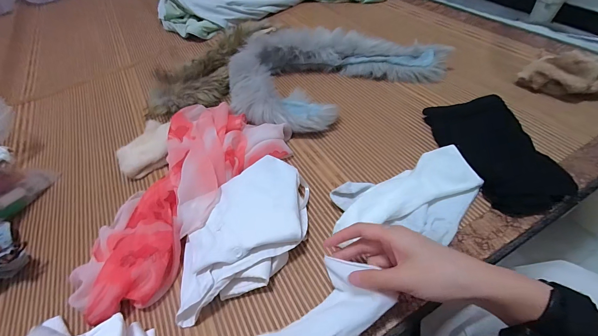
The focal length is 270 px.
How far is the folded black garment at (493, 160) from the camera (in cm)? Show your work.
Edges: (453, 105), (548, 210)
Physical size ≈ 22.9 cm
Size in pixels = √((548 − 453)² + (210 − 105)²) = 142 px
Depth = focal length × physical size / size in pixels = 270 × 22.9 / 142 = 43.5 cm
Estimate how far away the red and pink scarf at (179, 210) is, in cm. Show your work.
Edges: (272, 124), (90, 325)
Physical size ≈ 44.2 cm
Size in pixels = √((272 − 90)² + (325 − 124)²) = 271 px
Depth = focal length × physical size / size in pixels = 270 × 44.2 / 271 = 44.0 cm
